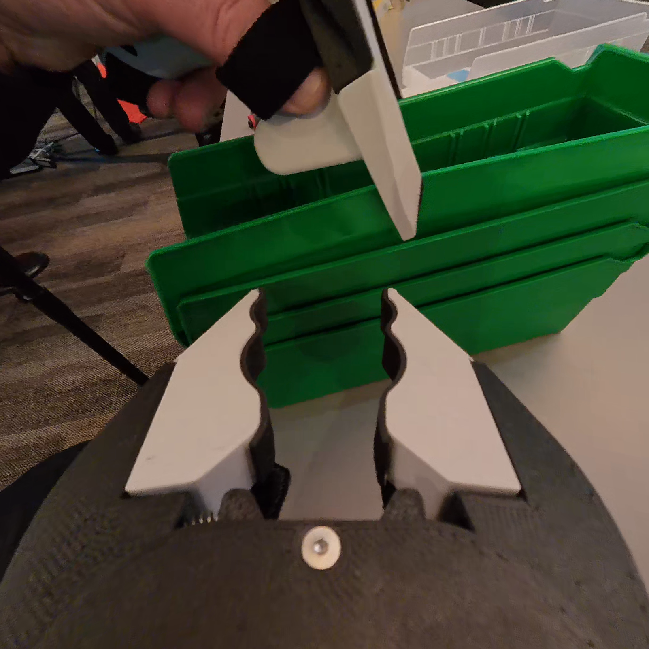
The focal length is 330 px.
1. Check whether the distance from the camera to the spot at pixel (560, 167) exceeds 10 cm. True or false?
True
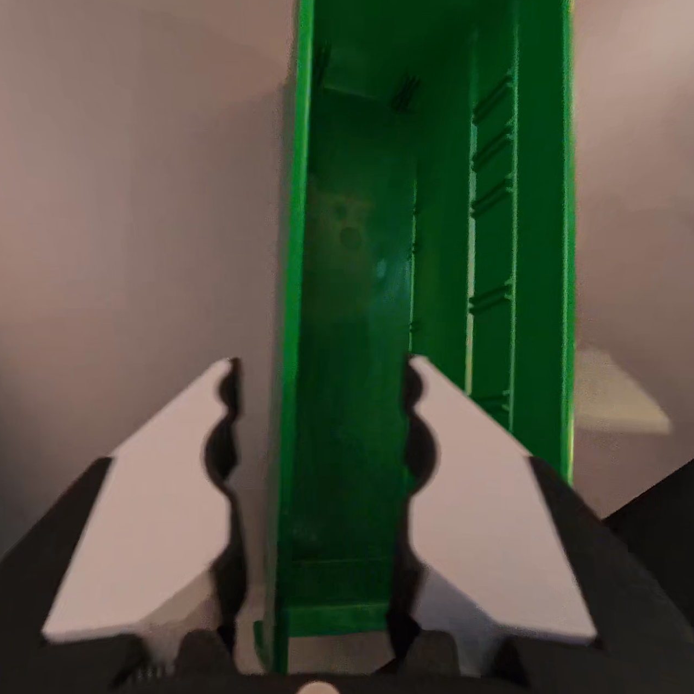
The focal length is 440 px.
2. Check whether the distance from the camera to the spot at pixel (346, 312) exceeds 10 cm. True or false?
True
